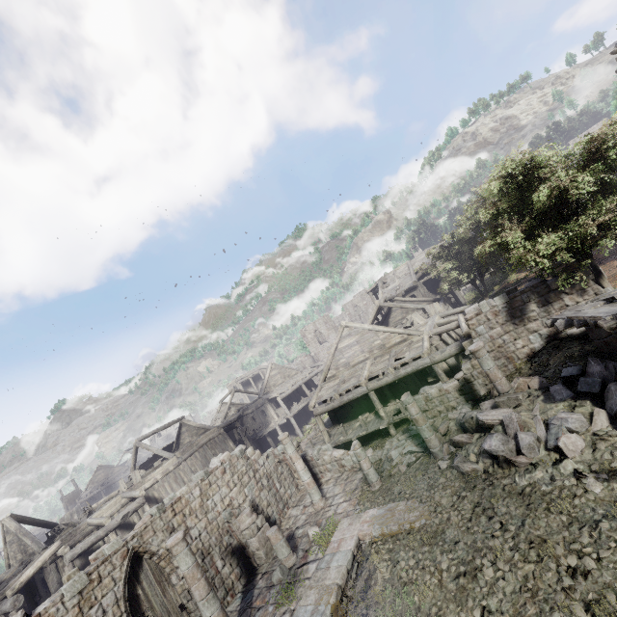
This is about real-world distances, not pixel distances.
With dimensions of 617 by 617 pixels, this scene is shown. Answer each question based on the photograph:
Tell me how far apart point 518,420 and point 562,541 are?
3607 mm

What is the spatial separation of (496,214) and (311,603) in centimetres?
1649

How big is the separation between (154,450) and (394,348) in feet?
74.6

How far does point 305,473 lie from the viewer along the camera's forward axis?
1580cm

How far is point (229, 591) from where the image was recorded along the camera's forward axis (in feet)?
41.4

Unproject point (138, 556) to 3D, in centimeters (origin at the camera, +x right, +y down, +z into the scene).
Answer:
(-620, 904, 1123)

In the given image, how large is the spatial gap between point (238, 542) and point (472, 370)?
13.2m

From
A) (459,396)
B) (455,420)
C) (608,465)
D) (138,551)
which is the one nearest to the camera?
(608,465)

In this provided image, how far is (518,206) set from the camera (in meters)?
13.9

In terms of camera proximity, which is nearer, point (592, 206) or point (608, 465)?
point (608, 465)

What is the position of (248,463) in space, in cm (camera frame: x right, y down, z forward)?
(-324, 833, 1661)

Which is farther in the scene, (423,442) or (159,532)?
(423,442)

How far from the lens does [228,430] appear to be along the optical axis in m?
32.3

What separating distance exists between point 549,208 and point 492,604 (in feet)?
42.9

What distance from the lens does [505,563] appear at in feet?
24.4

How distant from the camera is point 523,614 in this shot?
6395 millimetres

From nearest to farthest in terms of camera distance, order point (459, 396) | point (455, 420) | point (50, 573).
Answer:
point (455, 420), point (459, 396), point (50, 573)

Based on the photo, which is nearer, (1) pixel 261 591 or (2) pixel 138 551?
(2) pixel 138 551

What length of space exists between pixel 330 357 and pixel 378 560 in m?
13.2

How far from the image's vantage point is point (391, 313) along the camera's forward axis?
34.0 m

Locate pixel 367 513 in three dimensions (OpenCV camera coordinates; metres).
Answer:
(2.37, 8.19, 12.33)

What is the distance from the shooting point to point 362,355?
21.4 meters

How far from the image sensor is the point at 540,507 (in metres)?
7.93
